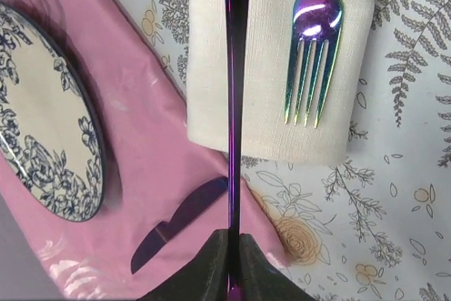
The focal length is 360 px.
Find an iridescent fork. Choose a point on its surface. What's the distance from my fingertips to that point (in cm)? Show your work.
Where the fingertips would meet: at (234, 239), depth: about 14.9 cm
Iridescent fork: at (318, 8), depth: about 15.5 cm
Forward = object depth - fingertip depth = 15.5 - 14.9 = 0.6 cm
Right of the fingertips: about 3.7 cm
Down from the fingertips: about -10.0 cm
Distance = sqrt(forward^2 + right^2 + down^2) = sqrt(0.6^2 + 3.7^2 + (-10.0)^2) = 10.7 cm
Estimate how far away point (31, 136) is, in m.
0.389
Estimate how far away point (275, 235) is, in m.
0.252
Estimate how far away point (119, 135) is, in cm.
29.5
